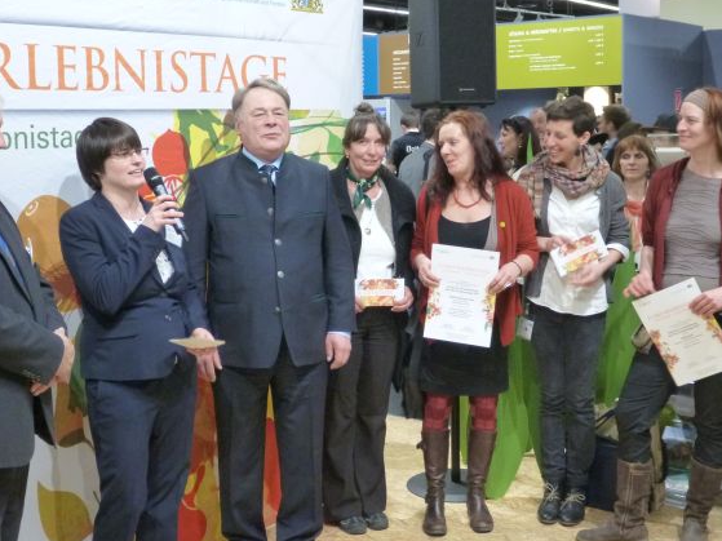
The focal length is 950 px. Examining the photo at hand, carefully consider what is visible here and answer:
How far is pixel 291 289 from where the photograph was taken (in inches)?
120

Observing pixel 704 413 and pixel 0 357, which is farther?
pixel 704 413

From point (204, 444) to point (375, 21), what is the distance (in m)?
20.9

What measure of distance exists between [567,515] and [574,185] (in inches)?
51.4

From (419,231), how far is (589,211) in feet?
2.12

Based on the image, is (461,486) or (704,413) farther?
(461,486)

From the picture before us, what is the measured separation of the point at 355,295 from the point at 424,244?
13.9 inches

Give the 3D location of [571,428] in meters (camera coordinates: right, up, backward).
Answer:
(0.83, -0.62, -3.76)

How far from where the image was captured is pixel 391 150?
7.71m

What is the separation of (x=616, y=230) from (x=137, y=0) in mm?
1923

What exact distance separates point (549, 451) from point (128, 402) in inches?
72.7

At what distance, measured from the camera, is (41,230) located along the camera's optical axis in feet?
9.28

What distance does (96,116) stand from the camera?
2.93 metres

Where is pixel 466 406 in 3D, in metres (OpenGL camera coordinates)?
(0.47, -0.60, -4.21)

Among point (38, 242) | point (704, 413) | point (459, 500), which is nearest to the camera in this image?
point (38, 242)

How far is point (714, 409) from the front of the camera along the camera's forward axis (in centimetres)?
337

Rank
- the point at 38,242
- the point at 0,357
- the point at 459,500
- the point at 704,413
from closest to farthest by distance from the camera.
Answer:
the point at 0,357, the point at 38,242, the point at 704,413, the point at 459,500

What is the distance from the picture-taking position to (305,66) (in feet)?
11.8

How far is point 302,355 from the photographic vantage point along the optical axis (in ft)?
10.1

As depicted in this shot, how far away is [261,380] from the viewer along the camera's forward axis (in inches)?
123

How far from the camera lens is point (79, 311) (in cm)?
298

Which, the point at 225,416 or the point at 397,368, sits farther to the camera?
the point at 397,368

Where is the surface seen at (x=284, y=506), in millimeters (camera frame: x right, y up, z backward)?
(-262, -812, -3281)
